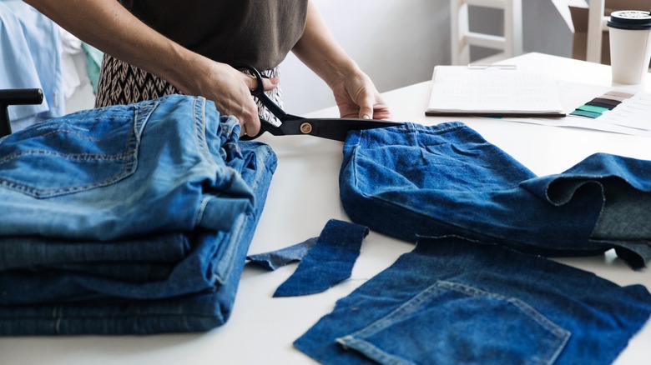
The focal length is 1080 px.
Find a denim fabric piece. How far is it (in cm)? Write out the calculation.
Position in the image: (326, 260)
Endpoints: (275, 297), (363, 226)
Apparent size = √((363 - 275)² + (297 - 226)²) = 113 px
Real size ≈ 13.8 cm
Depth = focal length · real size / apparent size = 1080 · 13.8 / 113 = 131.9 cm
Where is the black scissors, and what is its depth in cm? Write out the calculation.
Position in the image: (307, 123)
Endpoints: (234, 67), (402, 123)
Apparent size = √((402 - 234)² + (123 - 67)²) = 177 px
Real size ≈ 26.6 cm
Depth = focal length · real size / apparent size = 1080 · 26.6 / 177 = 162.3 cm
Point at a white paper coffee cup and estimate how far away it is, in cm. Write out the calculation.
Position in the image: (629, 45)
Endpoints: (628, 83), (630, 10)
Apparent size = √((630 - 628)² + (83 - 10)²) = 73 px
Real size ≈ 12.6 cm
Depth = focal length · real size / apparent size = 1080 · 12.6 / 73 = 186.4 cm
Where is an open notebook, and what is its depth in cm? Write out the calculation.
Position in the image: (493, 92)
Endpoints: (431, 90), (557, 93)
Apparent size = √((557 - 431)² + (93 - 90)²) = 126 px
Real size ≈ 21.0 cm
Depth = focal length · real size / apparent size = 1080 · 21.0 / 126 = 180.0 cm
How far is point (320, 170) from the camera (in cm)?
156.7
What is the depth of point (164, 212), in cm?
116.6
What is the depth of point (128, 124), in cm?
134.9
